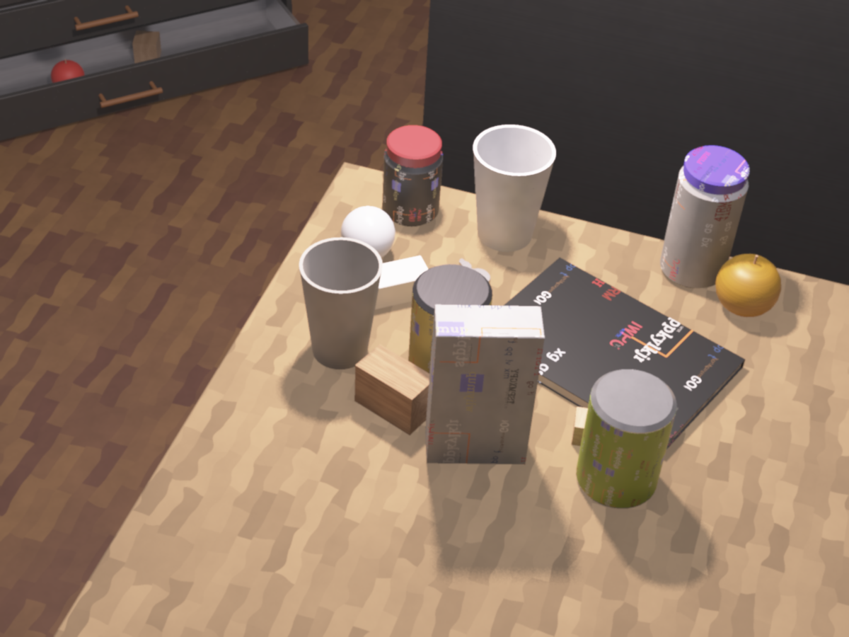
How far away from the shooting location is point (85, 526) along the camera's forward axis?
2.047 m

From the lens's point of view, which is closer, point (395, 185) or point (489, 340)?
point (489, 340)

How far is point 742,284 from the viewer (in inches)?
55.61

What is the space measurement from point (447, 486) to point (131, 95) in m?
1.646

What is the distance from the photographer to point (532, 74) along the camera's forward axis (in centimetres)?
186.5

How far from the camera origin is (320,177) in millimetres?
2654

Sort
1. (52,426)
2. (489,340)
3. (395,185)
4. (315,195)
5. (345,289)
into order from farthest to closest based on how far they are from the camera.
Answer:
1. (315,195)
2. (52,426)
3. (395,185)
4. (345,289)
5. (489,340)

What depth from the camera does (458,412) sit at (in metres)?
1.243

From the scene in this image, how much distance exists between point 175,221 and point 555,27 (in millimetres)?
978

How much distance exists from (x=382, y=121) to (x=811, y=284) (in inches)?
56.28

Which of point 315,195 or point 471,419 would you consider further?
point 315,195

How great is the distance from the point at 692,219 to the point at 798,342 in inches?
6.52

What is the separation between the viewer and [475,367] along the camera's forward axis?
3.951 feet

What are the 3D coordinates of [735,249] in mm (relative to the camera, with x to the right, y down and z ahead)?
(428, -95, 1948)

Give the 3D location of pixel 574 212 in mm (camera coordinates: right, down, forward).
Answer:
(212, -149, 1995)

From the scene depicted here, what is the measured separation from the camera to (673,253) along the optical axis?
1.458 metres

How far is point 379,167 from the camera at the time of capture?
2.684 meters
